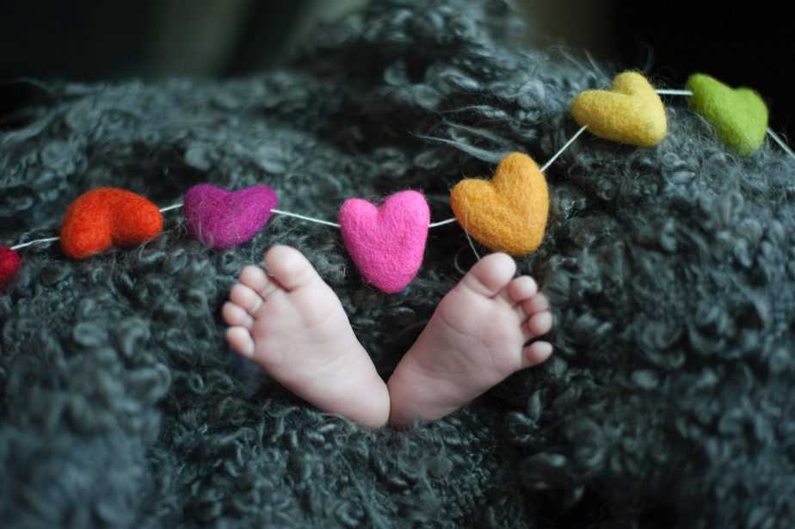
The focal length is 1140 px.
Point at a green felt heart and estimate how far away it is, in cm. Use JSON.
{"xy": [730, 112], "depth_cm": 43.6}
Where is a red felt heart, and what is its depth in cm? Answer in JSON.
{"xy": [108, 222], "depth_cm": 42.7}
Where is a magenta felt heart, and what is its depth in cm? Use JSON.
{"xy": [386, 237], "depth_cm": 42.4}
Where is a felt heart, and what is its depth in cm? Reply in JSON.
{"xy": [505, 206], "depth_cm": 41.8}
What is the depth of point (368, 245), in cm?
42.5
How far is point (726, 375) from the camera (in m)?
0.38
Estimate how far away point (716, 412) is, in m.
0.38
